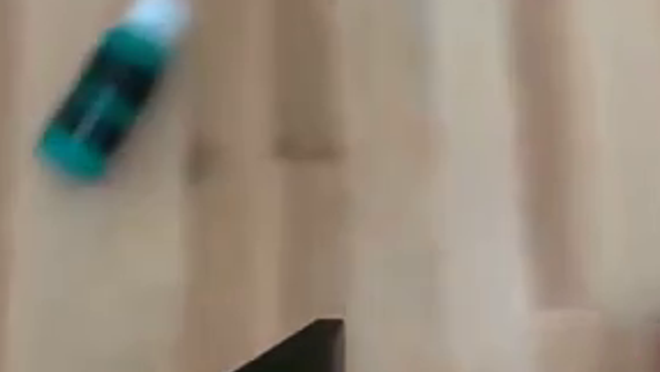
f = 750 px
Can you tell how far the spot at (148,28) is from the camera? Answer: Around 0.413 meters.
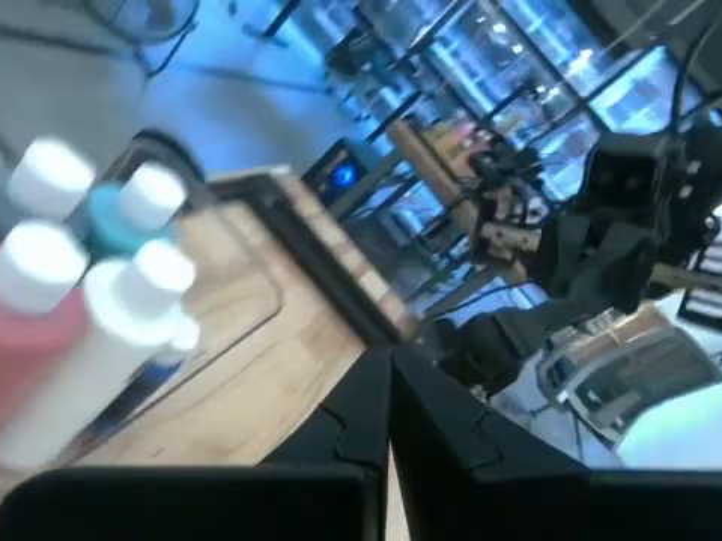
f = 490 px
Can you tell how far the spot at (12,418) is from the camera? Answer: Around 0.238 meters.
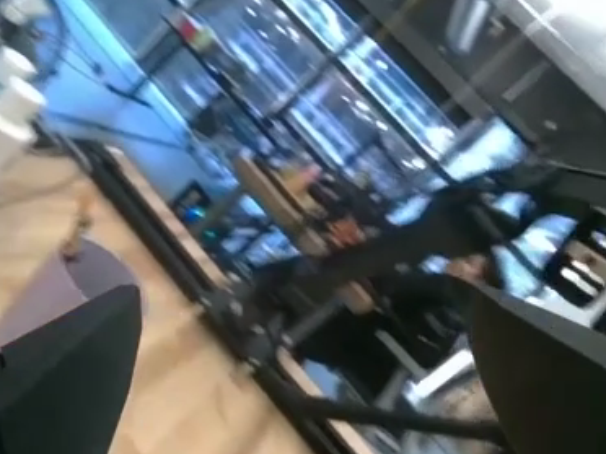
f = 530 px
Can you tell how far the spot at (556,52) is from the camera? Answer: Around 4.545 meters.
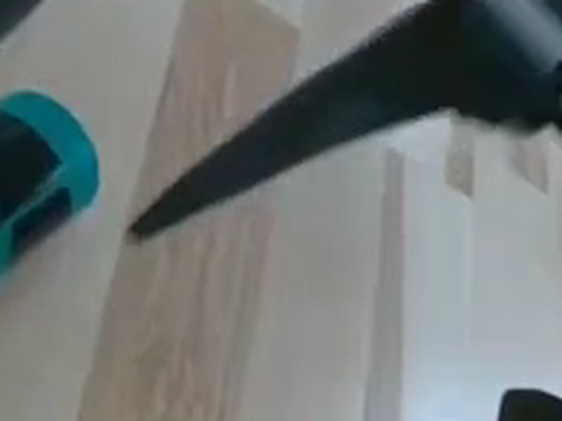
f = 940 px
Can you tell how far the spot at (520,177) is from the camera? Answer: Around 0.392 meters.
